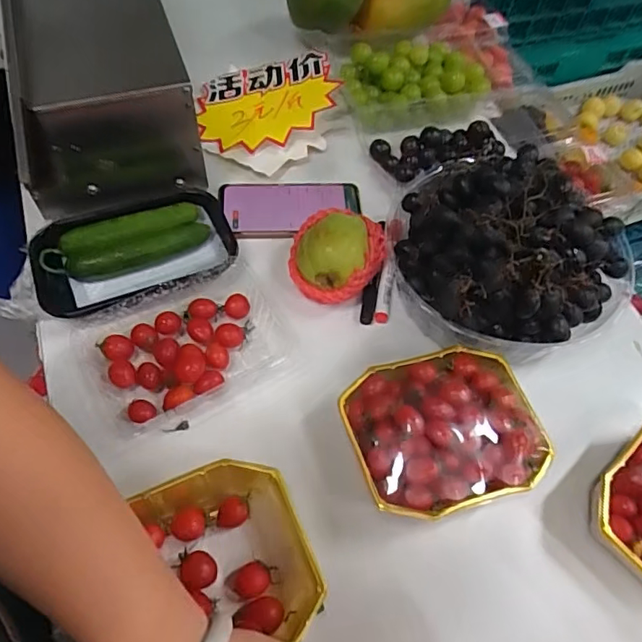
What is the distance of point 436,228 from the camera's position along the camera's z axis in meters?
0.510

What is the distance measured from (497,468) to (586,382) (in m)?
0.182

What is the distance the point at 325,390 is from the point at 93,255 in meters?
0.276

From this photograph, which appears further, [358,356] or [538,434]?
[358,356]

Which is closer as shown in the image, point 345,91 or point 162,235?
point 162,235

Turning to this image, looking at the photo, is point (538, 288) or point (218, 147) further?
point (218, 147)

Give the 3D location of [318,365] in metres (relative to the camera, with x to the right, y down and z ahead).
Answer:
(-0.002, 0.043, 0.508)

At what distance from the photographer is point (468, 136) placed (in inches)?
25.53

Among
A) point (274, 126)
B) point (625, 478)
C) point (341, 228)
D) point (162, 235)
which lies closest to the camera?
point (625, 478)

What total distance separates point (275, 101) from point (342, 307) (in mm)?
310

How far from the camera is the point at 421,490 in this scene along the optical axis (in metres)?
0.399

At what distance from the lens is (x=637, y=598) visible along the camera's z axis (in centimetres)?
41.6

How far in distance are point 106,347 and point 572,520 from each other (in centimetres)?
43.8

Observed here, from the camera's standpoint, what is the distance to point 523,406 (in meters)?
0.436

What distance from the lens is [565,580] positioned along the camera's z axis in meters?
0.425

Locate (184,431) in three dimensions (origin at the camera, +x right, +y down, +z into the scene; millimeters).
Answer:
(-122, 99, 469)

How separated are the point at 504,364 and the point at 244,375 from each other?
23.5 cm

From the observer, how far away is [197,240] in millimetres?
563

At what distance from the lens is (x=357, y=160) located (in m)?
0.664

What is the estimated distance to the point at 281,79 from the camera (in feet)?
2.367

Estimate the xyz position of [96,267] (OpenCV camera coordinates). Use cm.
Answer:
(-22.8, -5.5, 53.2)

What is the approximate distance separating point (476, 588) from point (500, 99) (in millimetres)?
712

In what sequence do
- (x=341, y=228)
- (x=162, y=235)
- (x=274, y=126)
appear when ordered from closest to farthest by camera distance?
1. (x=341, y=228)
2. (x=162, y=235)
3. (x=274, y=126)
